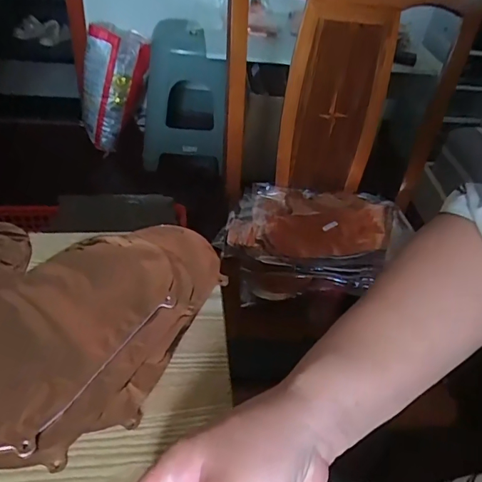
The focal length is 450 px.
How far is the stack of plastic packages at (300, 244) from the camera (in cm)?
85.3
